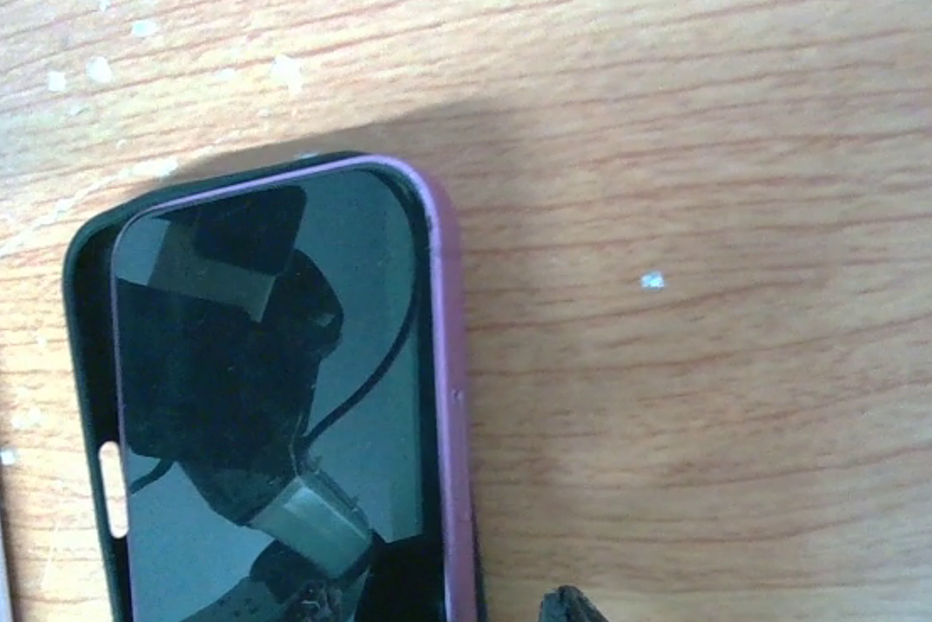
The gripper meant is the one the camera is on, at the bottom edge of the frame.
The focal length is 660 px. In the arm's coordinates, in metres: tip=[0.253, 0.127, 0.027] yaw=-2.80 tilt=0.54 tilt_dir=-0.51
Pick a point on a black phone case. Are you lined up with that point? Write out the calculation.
Black phone case: at (88, 304)
Where the gripper would land: (447, 605)
Error right in the picture ≈ -0.074 m
Error up in the picture ≈ 0.046 m
Picture right, in the arm's axes = (cos(yaw), sin(yaw)) = (cos(-2.80), sin(-2.80)) = (-0.942, -0.335)
Picture up, in the arm's axes = (-sin(yaw), cos(yaw)) = (0.335, -0.942)
Move = error right × picture right + error up × picture up = -0.074 × (-0.942, -0.335) + 0.046 × (0.335, -0.942) = (0.085, -0.019) m
Target = tip + move = (0.253, 0.127) + (0.085, -0.019) = (0.338, 0.108) m
Length of the move = √(0.085² + (-0.019)²) = 0.087 m
Lined up (within 0.02 m)? 0.087 ≥ 0.02, so no
